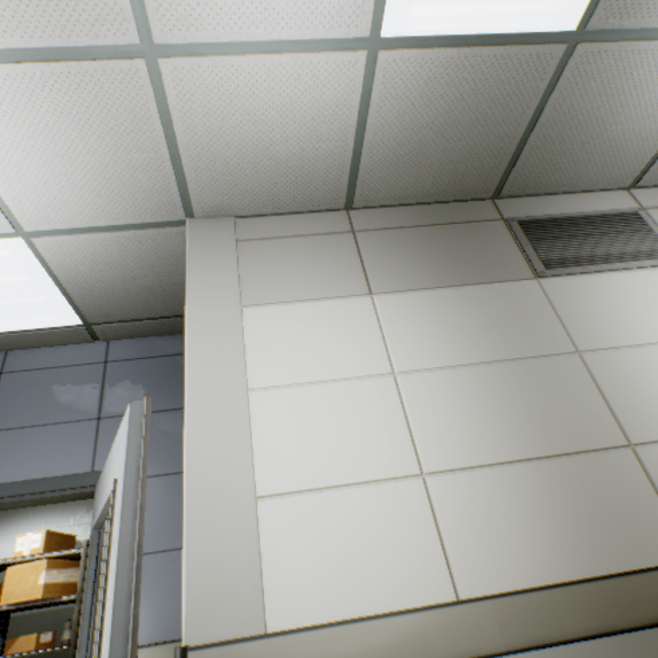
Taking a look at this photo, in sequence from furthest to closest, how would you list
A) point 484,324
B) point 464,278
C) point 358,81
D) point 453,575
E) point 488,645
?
point 464,278 → point 484,324 → point 358,81 → point 453,575 → point 488,645

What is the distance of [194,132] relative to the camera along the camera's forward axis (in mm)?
2138

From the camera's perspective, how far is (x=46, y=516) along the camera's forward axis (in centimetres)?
607

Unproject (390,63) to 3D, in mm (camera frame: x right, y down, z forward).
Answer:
(289, -1269, 2048)

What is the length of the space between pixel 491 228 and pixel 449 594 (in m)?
2.09

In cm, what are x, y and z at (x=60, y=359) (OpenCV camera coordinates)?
(-221, 25, 340)

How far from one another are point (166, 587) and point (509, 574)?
2050 millimetres

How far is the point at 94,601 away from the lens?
231 centimetres

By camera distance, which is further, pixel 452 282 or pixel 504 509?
pixel 452 282

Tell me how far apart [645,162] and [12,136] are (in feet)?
12.2

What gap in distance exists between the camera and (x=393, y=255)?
2625 millimetres

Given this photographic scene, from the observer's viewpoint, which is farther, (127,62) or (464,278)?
(464,278)

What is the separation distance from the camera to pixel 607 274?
2.68 metres

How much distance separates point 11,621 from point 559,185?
25.6 feet

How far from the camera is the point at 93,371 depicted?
3.37m

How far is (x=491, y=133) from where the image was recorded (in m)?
2.50

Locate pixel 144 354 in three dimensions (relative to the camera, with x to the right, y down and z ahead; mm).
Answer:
(-1553, 210, 3495)

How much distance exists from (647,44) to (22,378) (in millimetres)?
4561

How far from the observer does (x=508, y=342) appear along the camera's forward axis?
2.35m

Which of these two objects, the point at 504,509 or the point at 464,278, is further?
the point at 464,278

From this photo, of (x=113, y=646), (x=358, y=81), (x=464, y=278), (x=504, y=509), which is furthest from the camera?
(x=464, y=278)

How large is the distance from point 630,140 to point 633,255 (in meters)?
0.71

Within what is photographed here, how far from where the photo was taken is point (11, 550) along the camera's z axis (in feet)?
19.1
